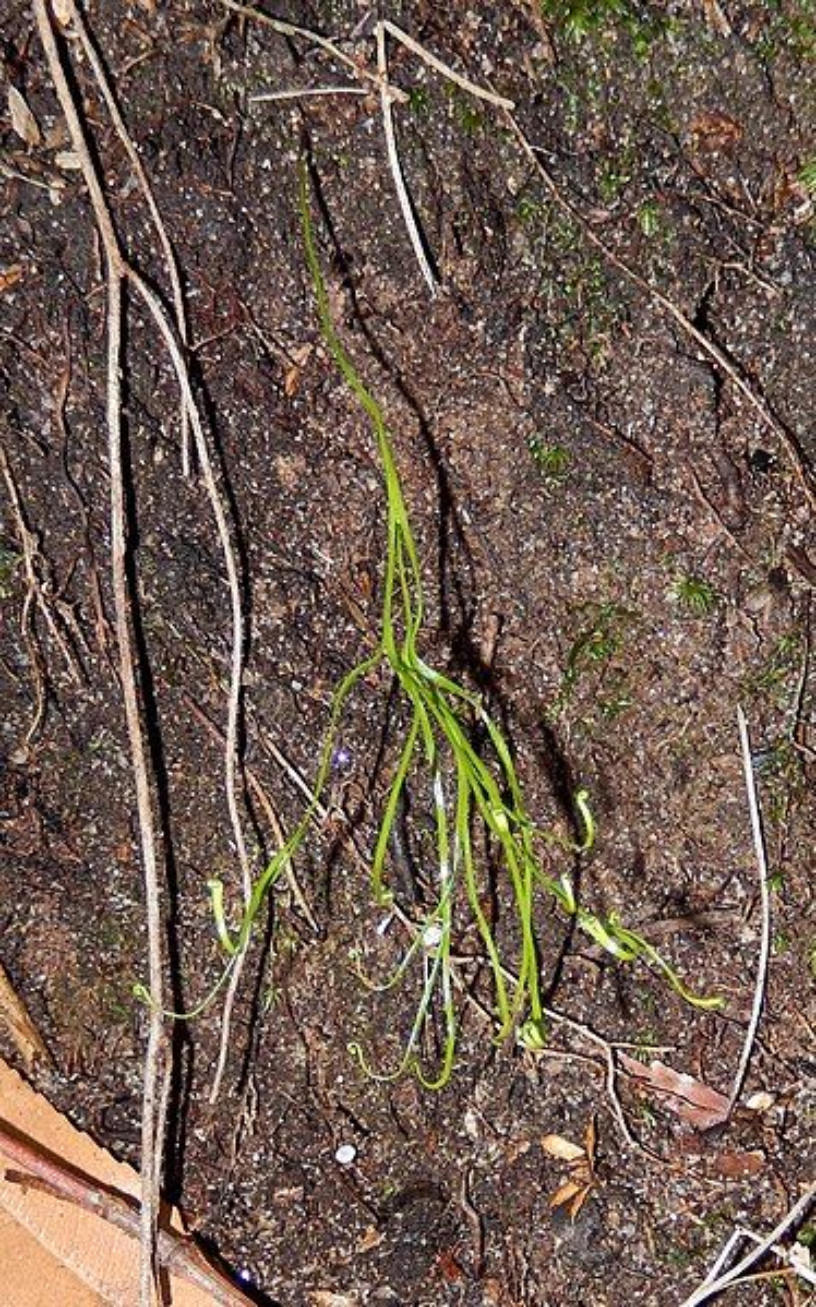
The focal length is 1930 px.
Judge whether the surface at (319, 1122) lies more than 600 millimetres away from the camera.

No.

In three-dimensional space, how far apart are the long bare stick located at (121, 638) and the wood chip located at (679, 1092) (millimetres)? No need to be exact. Use a full sentence.

The segment joining the long bare stick located at (121, 638) and the wood chip located at (679, 1092) has a length of 115 millimetres.

Find the distance between the wood chip located at (679, 1092) and the camera. (Unit: millimetres) No need to be exact. Use a full sentence.

In camera coordinates, the wood chip located at (679, 1092) has a depth of 309 millimetres.

